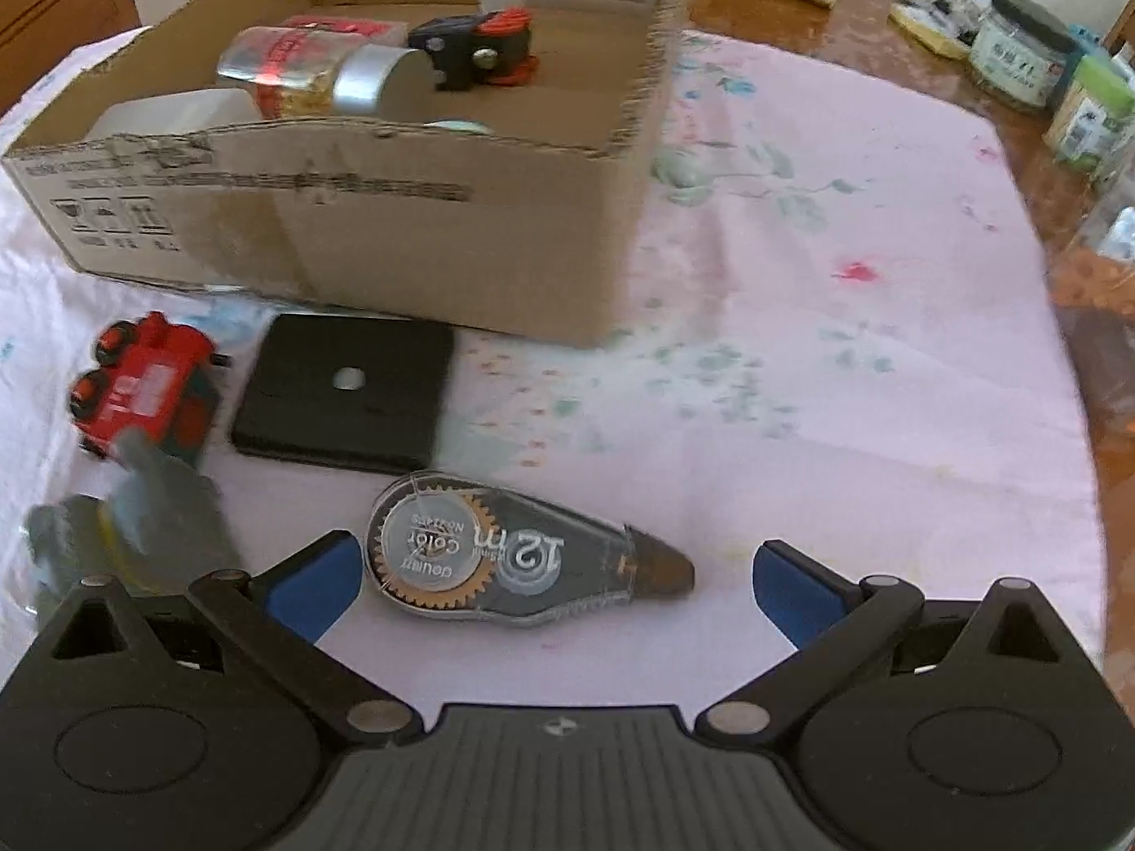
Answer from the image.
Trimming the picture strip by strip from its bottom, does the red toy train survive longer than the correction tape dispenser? yes
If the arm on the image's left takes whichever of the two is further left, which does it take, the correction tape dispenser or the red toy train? the red toy train
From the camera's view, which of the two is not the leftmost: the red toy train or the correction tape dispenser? the correction tape dispenser
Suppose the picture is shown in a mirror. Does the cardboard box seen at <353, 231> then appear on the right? yes
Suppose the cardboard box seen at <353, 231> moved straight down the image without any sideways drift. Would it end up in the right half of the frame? no
